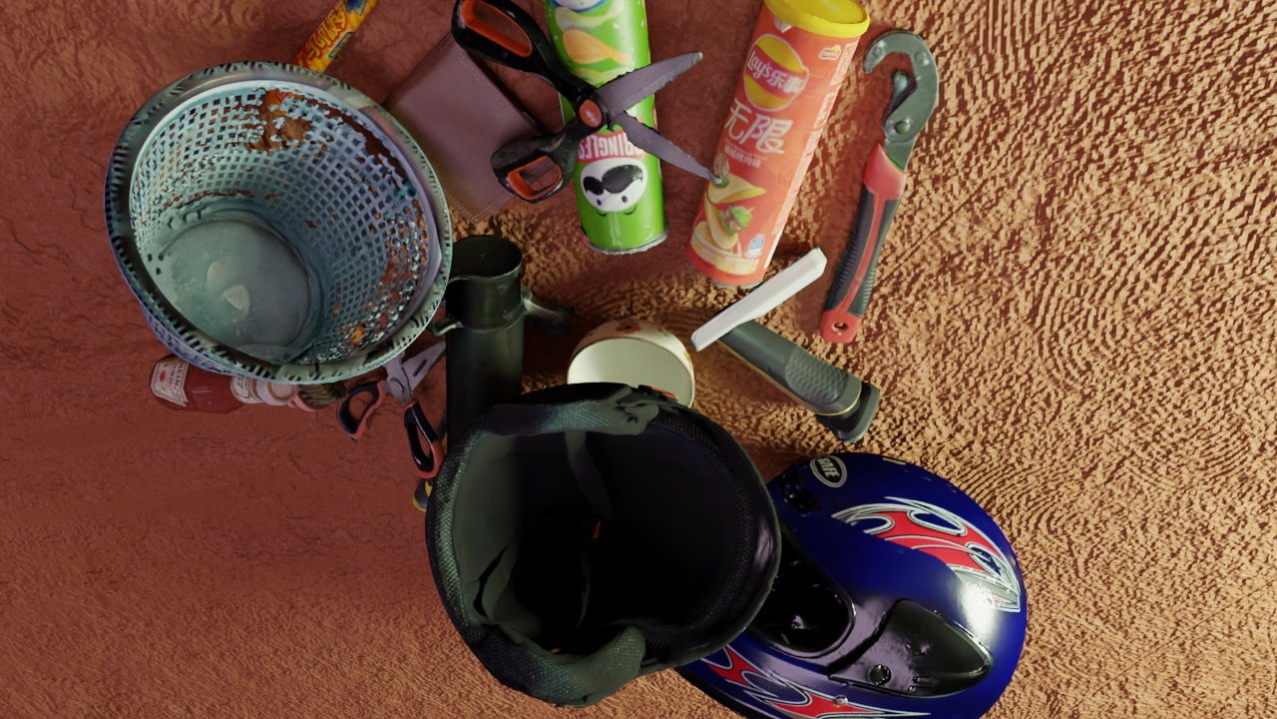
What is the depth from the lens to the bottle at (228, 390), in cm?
84.4
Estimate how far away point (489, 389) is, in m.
0.881
